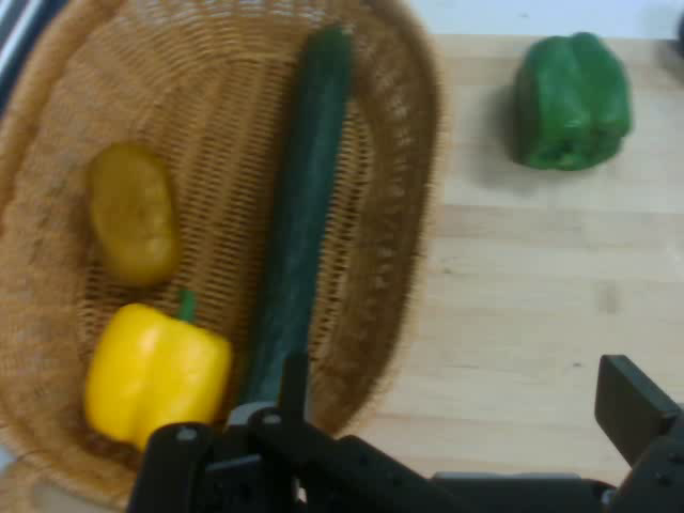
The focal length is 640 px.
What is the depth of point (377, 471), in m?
0.109
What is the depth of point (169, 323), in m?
0.364
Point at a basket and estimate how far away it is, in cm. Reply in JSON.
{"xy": [184, 77], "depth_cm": 46.3}
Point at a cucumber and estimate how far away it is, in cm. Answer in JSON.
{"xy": [281, 317], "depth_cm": 36.7}
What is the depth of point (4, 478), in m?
0.376
